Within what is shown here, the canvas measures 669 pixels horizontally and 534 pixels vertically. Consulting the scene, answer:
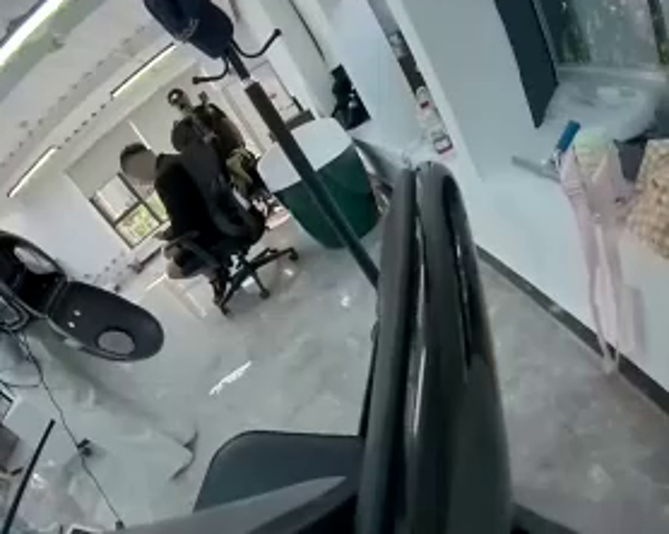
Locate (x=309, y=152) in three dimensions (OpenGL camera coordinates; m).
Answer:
(-0.181, 0.774, -2.469)

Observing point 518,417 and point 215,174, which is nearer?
point 518,417

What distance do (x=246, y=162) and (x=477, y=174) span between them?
3079 millimetres

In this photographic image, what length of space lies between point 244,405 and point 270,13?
326.7cm

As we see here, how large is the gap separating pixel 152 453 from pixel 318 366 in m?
0.837

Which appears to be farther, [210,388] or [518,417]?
[210,388]

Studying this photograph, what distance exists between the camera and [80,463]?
85.30 inches

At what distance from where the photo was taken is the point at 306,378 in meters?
1.505

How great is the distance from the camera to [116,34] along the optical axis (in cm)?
414.8

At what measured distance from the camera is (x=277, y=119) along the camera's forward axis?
1.046 meters

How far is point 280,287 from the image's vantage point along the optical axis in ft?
7.971

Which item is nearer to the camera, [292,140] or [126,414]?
[292,140]

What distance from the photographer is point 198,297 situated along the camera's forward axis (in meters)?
3.333

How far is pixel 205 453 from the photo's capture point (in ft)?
4.969

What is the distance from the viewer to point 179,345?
268.1cm

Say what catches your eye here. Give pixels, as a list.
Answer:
- thin backrest [424,398]

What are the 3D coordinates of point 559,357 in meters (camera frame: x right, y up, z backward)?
(0.638, -0.253, -0.888)

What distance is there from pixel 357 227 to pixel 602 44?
1728 millimetres
